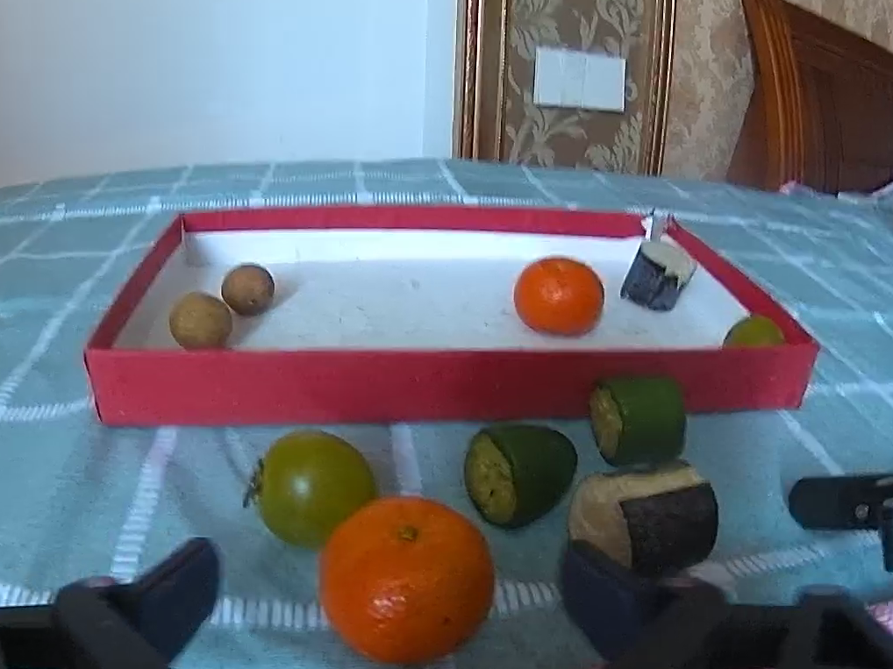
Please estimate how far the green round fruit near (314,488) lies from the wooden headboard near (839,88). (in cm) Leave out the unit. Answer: 149.2
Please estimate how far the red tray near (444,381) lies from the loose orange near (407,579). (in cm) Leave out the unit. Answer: 10.7
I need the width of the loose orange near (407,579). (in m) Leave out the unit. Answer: 0.043
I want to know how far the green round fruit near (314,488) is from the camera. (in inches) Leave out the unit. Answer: 7.1
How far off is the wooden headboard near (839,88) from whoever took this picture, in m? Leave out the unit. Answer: 1.063
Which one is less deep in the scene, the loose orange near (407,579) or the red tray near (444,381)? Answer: loose orange
